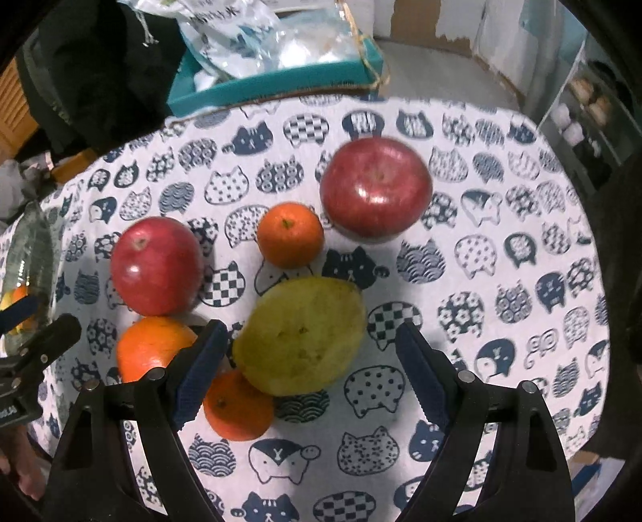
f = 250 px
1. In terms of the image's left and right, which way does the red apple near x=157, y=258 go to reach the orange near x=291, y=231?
right
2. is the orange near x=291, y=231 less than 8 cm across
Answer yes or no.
yes
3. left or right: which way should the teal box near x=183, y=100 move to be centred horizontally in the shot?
right
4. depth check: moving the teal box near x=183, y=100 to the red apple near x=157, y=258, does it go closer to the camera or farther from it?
closer
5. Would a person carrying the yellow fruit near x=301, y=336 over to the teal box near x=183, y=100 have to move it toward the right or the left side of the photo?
left
